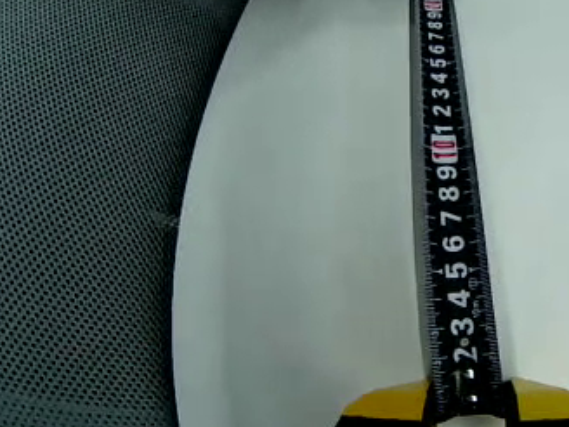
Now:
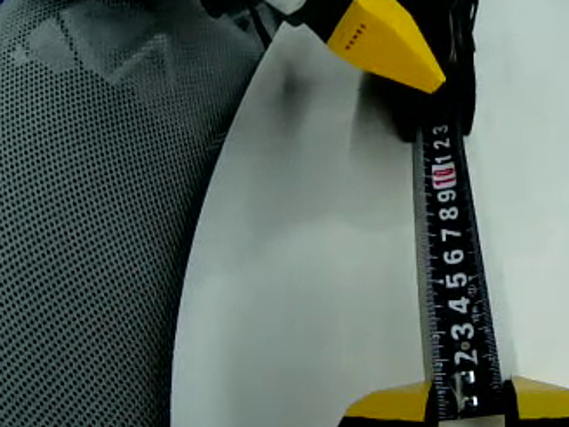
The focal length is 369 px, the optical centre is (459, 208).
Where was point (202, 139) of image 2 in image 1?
[223, 9]
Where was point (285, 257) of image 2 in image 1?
[301, 68]
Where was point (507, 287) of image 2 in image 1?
[484, 70]
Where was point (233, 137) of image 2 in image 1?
[253, 3]
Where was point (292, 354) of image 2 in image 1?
[303, 132]
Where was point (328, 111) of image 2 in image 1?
out of view
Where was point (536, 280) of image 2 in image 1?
[508, 67]
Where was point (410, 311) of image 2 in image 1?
[405, 88]
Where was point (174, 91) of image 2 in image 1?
out of view
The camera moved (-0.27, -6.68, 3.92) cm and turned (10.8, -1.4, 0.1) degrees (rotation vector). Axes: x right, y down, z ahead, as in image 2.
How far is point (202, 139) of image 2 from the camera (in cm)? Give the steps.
Match in image 1: (223, 9)
Lens distortion: too large to triangulate
Depth by eye ≈ 20.9 cm
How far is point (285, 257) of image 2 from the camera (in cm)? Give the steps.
Match in image 1: (301, 68)
Lens distortion: too large to triangulate
Depth by eye ≈ 16.0 cm
